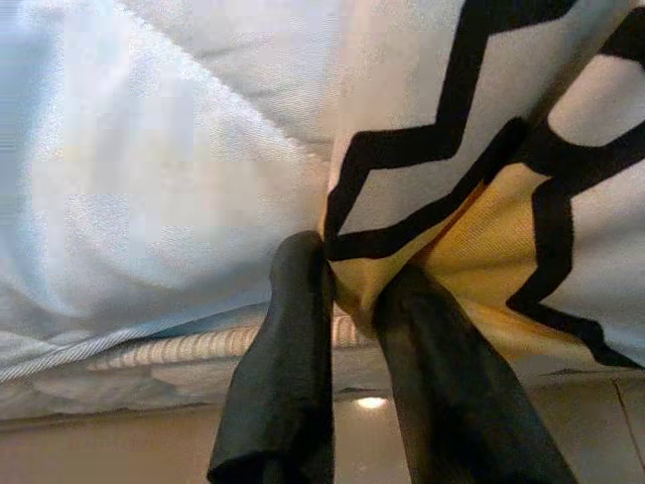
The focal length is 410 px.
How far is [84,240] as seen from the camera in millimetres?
109

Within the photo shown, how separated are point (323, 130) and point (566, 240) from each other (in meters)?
0.050

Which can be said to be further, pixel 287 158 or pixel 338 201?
pixel 287 158

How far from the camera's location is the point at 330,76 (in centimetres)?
8.1

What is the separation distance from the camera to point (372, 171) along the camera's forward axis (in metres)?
0.063

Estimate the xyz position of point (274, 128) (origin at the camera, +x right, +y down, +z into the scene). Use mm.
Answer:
(-10, -24, 89)

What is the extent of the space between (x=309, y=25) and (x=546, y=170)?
50 millimetres

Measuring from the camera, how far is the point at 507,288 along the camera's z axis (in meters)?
0.078

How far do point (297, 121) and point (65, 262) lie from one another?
0.257 ft

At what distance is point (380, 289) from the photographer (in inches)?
3.13

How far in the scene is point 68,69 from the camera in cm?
10.5

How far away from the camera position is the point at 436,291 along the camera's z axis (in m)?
0.070

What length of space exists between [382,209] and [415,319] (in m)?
0.019

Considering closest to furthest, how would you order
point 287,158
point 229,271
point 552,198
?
point 552,198, point 287,158, point 229,271

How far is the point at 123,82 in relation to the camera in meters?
0.095

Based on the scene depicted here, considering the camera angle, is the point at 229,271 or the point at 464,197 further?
the point at 229,271

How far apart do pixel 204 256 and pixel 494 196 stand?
7.1 cm

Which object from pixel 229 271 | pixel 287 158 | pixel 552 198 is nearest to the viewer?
pixel 552 198

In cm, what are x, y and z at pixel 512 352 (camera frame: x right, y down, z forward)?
(4.0, 2.3, 8.5)

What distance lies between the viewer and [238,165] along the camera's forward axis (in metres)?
0.093

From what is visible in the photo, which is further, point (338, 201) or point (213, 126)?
point (213, 126)

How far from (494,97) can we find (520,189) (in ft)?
0.052

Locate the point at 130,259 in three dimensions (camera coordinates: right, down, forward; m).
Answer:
(-0.051, 0.005, 0.109)
